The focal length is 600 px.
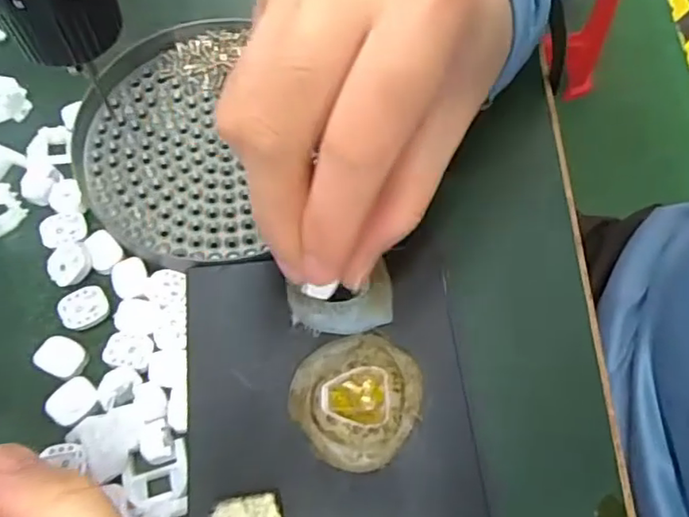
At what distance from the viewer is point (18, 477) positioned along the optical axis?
152 mm

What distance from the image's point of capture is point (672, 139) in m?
1.222

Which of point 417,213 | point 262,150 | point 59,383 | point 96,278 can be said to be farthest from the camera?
point 96,278

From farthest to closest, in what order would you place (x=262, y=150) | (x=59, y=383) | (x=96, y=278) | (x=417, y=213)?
(x=96, y=278) → (x=59, y=383) → (x=417, y=213) → (x=262, y=150)

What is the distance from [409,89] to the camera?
145mm

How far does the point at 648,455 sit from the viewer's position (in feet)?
0.955

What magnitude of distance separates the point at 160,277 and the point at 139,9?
0.256 metres

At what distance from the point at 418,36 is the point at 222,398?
0.151 metres

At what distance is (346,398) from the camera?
0.189 m

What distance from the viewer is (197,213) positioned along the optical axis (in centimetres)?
23.4

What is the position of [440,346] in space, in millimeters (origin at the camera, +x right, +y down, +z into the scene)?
(45, 42, 284)

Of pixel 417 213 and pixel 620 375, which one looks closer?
pixel 417 213

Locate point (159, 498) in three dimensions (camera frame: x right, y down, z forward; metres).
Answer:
(-0.058, 0.076, 0.190)

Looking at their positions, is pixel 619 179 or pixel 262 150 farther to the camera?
pixel 619 179

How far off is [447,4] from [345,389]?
11.5cm

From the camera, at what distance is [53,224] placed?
23.3cm

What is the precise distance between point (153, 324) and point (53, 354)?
3.6cm

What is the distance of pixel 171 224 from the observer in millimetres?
232

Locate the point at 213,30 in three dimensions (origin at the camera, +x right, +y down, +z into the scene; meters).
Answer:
(-0.057, -0.100, 0.263)

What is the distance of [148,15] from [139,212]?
232mm

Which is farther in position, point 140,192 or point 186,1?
point 186,1

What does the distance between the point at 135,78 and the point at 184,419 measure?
14.9 centimetres

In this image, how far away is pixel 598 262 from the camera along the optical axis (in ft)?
1.301
